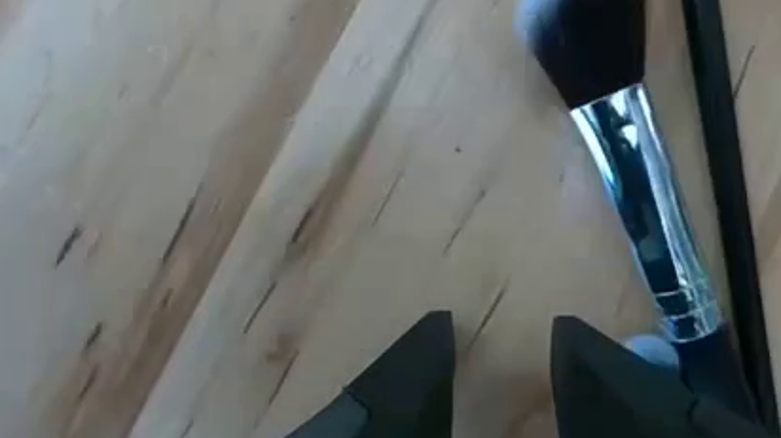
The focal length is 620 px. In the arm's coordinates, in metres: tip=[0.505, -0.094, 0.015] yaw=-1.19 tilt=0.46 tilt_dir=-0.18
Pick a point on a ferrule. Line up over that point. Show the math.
Ferrule: at (677, 304)
Spot straight below the gripper: (512, 349)
Offset right in the picture ≈ 0.022 m
Offset up in the picture ≈ 0.009 m
Picture right, in the arm's axes = (cos(yaw), sin(yaw)) = (cos(-1.19), sin(-1.19)) = (0.372, -0.928)
Picture up, in the arm's axes = (-sin(yaw), cos(yaw)) = (0.928, 0.372)
Move = offset right × picture right + offset up × picture up = 0.022 × (0.372, -0.928) + 0.009 × (0.928, 0.372) = (0.017, -0.017) m
Target = tip + move = (0.505, -0.094) + (0.017, -0.017) = (0.522, -0.111) m
Length of the move = √(0.017² + (-0.017)²) = 0.024 m
Lined up to begin with (within 0.02 m)? 0.024 ≥ 0.02, so no
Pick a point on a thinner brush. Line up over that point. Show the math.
Thinner brush: at (717, 179)
Spot straight below the gripper: (512, 349)
Offset right in the picture ≈ 0.029 m
Offset up in the picture ≈ 0.029 m
Picture right, in the arm's axes = (cos(yaw), sin(yaw)) = (cos(-1.19), sin(-1.19)) = (0.372, -0.928)
Picture up, in the arm's axes = (-sin(yaw), cos(yaw)) = (0.928, 0.372)
Move = offset right × picture right + offset up × picture up = 0.029 × (0.372, -0.928) + 0.029 × (0.928, 0.372) = (0.038, -0.016) m
Target = tip + move = (0.505, -0.094) + (0.038, -0.016) = (0.543, -0.110) m
Length of the move = √(0.038² + (-0.016)²) = 0.041 m
Lined up to begin with (within 0.02 m)? 0.041 ≥ 0.02, so no
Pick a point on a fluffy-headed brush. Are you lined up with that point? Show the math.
Fluffy-headed brush: at (615, 103)
Spot straight below the gripper: (512, 349)
Offset right in the picture ≈ 0.011 m
Offset up in the picture ≈ 0.040 m
Picture right, in the arm's axes = (cos(yaw), sin(yaw)) = (cos(-1.19), sin(-1.19)) = (0.372, -0.928)
Picture up, in the arm's axes = (-sin(yaw), cos(yaw)) = (0.928, 0.372)
Move = offset right × picture right + offset up × picture up = 0.011 × (0.372, -0.928) + 0.040 × (0.928, 0.372) = (0.041, 0.005) m
Target = tip + move = (0.505, -0.094) + (0.041, 0.005) = (0.546, -0.089) m
Length of the move = √(0.041² + 0.005²) = 0.041 m
Lined up (within 0.02 m)? 0.041 ≥ 0.02, so no
